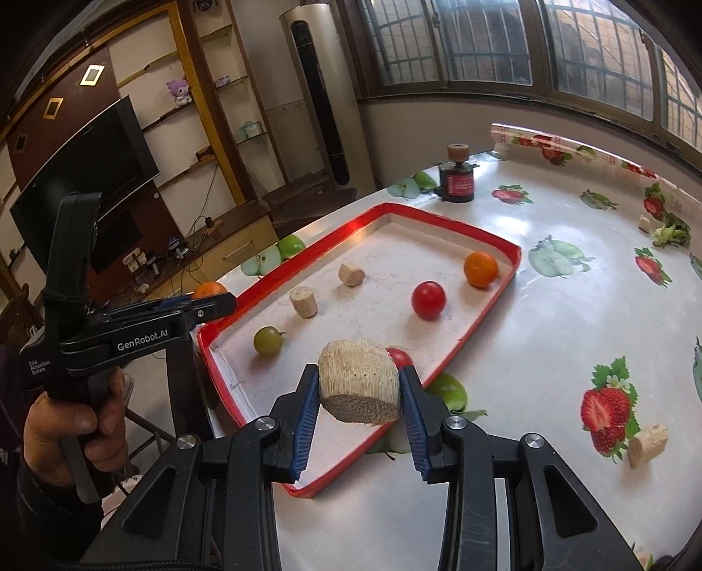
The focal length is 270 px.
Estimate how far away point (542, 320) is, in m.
0.210
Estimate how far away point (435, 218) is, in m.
0.313
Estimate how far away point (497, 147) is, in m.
0.515
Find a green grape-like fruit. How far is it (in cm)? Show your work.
Position in the image: (268, 339)
Endpoints: (261, 355), (275, 327)
Span in the image = √((275 - 261)² + (355 - 327)²) = 31 px
Real span ≈ 2.9 cm
Depth = focal length × real span / span in the image = 270 × 2.9 / 31 = 25.3 cm
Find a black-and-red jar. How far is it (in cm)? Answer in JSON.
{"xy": [457, 179], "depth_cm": 36.2}
